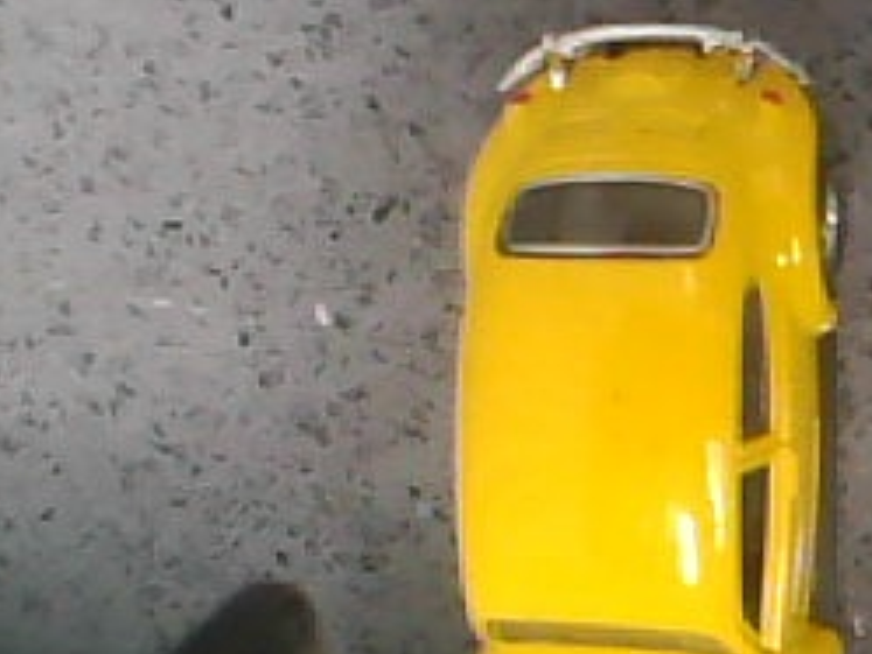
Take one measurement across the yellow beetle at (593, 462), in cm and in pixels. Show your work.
Actual size ≈ 4.5 cm
Edge pixels: (460, 465), (817, 459)
Apparent size = √((817 - 460)² + (465 - 459)²) = 357 px
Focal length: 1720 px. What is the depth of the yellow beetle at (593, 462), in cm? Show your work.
Distance = focal length × actual size / apparent size = 1720 × 4.5 / 357 = 21.7 cm
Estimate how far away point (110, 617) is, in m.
0.26
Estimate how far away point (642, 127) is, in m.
0.21
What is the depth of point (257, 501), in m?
0.25
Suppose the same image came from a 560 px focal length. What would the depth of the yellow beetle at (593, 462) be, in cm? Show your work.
Distance = focal length × actual size / apparent size = 560 × 4.5 / 357 = 7.1 cm
